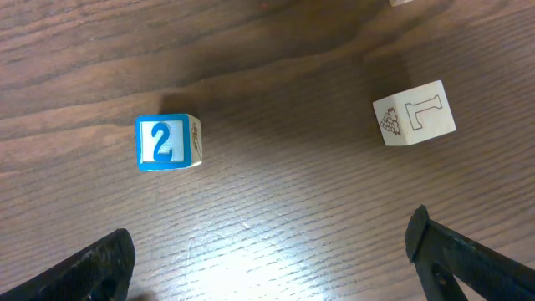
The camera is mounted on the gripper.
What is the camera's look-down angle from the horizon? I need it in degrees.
88
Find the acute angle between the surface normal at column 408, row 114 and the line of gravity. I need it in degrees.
3
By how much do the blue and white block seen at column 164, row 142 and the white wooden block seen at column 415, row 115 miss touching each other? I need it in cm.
11.1
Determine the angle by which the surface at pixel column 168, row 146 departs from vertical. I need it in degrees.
89
